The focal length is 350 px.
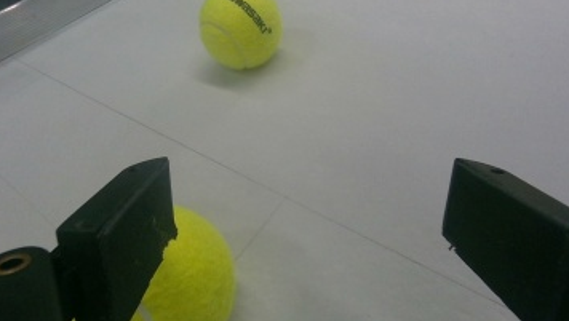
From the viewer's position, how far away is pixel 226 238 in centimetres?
19.2

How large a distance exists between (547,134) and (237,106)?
0.204 metres

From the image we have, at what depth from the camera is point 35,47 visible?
387mm

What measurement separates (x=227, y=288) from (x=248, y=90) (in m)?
0.175

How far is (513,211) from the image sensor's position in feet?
0.241

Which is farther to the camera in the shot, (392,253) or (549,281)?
(392,253)

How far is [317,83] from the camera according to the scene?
274 millimetres

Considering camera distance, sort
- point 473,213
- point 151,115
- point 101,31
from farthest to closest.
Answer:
point 101,31
point 151,115
point 473,213

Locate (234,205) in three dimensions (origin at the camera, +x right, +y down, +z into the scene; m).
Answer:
(-0.030, 0.027, 0.207)

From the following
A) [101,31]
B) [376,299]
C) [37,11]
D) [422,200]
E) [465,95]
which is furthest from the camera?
[37,11]

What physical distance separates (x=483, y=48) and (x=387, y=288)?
8.52 inches

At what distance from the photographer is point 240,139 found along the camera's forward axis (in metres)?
0.243

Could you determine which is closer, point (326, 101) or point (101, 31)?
point (326, 101)

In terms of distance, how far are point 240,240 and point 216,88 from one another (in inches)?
5.76

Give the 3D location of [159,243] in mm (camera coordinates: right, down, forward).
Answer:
(-32, 21, 87)

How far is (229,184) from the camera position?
0.714 ft

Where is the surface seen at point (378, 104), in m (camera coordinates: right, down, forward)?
(0.066, -0.040, 0.249)

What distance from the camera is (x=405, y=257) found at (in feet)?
0.563

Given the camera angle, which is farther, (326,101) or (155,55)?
(155,55)

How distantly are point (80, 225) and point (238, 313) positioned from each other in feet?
0.389

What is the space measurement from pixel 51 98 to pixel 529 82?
390mm

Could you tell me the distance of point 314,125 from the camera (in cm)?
24.3

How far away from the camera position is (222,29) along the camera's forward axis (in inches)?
10.05
